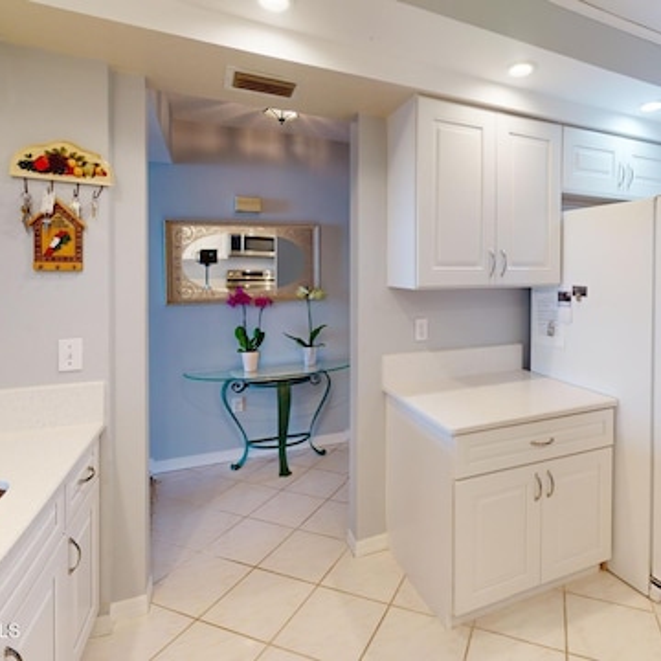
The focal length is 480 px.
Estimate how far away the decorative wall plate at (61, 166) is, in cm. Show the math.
Endpoints: (12, 158), (111, 168)
True size: about 36.2 cm
Apparent size = sqrt((111 - 12)^2 + (168 - 158)^2) = 100 px
Distance from the camera = focal length * true size / apparent size = 480 * 36.2 / 100 = 173.8 cm
